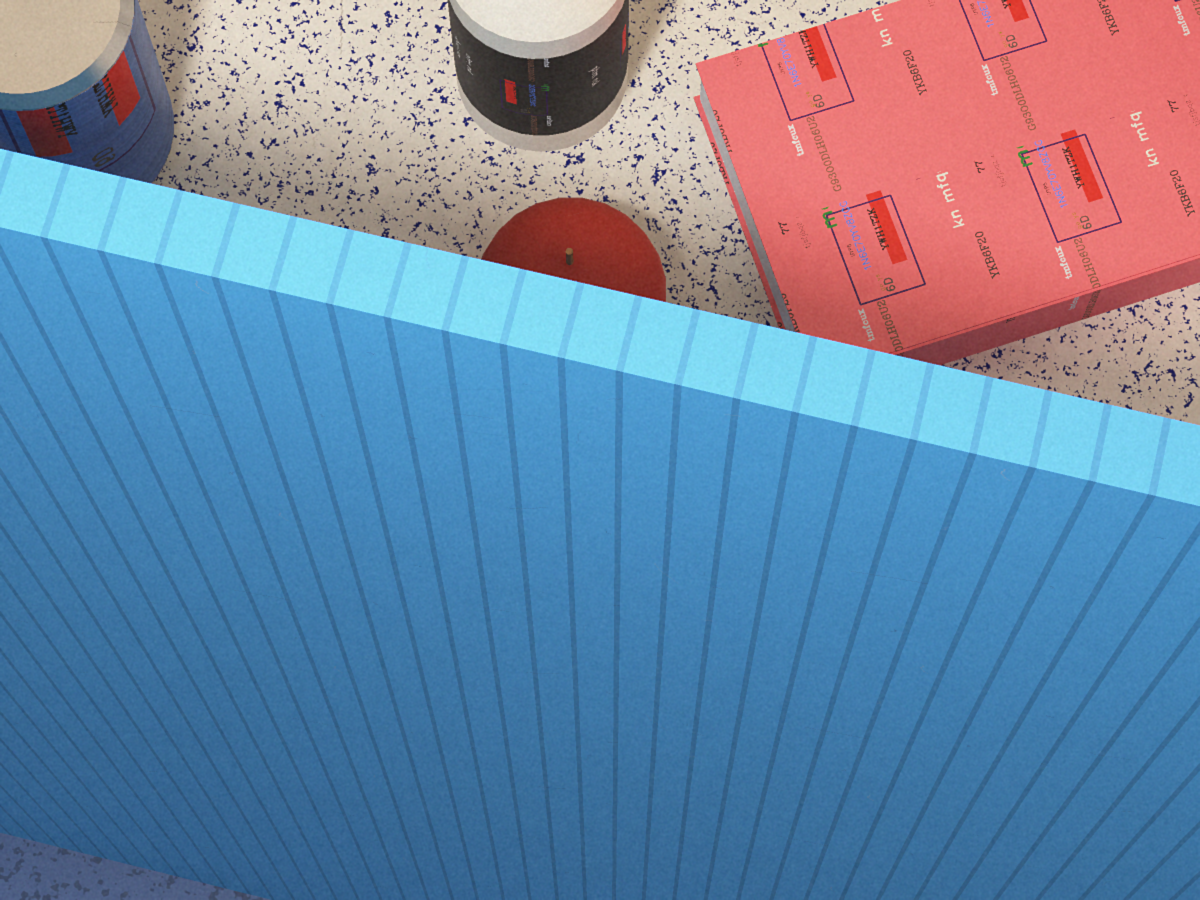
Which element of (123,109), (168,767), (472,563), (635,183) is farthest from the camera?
(168,767)

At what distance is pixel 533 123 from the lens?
1.12 metres

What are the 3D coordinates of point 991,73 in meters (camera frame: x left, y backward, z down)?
(-0.142, -1.124, -0.137)

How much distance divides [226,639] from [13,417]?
0.24 m

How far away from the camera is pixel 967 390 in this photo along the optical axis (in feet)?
2.47

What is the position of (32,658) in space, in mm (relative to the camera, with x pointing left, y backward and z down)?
(236, -1290, 87)

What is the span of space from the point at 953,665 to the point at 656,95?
0.31m

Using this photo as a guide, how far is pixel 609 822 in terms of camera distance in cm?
132.1

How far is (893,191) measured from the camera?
111.1 cm

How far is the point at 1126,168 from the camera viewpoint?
1.11 meters

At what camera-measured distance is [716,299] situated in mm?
1131

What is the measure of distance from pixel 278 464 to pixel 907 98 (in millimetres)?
323

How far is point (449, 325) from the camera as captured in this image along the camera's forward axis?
75.8cm

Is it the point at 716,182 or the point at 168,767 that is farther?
the point at 168,767

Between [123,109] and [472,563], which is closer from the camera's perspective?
[472,563]

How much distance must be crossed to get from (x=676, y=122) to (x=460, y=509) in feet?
0.95

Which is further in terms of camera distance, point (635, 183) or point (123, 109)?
point (635, 183)

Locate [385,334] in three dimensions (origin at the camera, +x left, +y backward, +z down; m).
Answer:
(0.053, -0.771, -0.029)

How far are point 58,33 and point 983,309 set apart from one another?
1.099 ft

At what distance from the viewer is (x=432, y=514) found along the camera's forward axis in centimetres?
92.1

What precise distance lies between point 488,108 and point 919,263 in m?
0.17

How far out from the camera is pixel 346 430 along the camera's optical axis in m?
0.86

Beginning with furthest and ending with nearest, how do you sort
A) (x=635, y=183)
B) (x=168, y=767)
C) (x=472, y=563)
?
(x=168, y=767), (x=635, y=183), (x=472, y=563)
